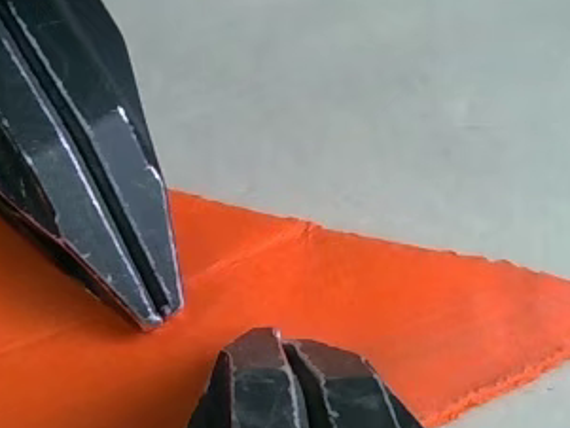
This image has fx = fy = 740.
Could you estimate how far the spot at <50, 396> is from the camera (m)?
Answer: roughly 0.102 meters
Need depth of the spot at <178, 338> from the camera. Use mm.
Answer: roughly 107 millimeters
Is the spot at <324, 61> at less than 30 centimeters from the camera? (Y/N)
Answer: Y
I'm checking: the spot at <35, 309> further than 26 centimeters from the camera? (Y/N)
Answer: N
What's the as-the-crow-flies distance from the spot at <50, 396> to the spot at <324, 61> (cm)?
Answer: roughly 8.6 centimeters
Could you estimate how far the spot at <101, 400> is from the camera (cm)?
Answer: roughly 10.3 centimeters
